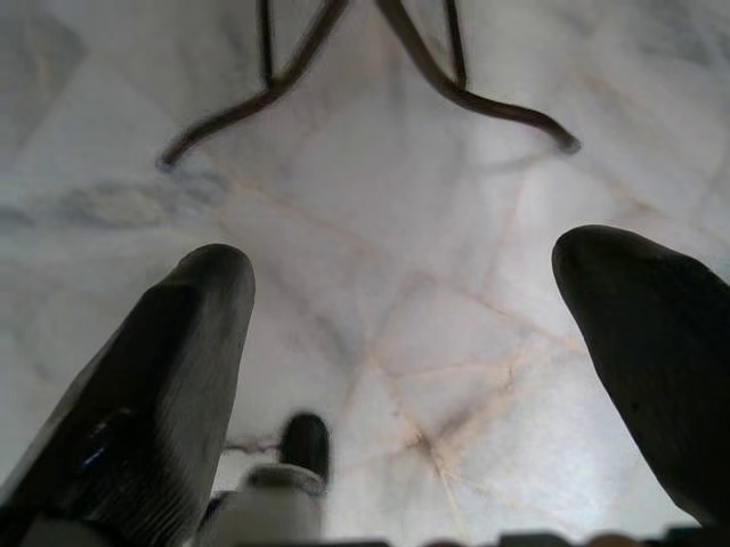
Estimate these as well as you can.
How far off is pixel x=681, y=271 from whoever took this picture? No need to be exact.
7 cm.
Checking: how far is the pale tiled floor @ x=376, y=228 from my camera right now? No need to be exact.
67 cm.
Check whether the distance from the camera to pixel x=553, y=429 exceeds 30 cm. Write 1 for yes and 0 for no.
1
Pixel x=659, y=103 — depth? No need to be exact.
80 cm.
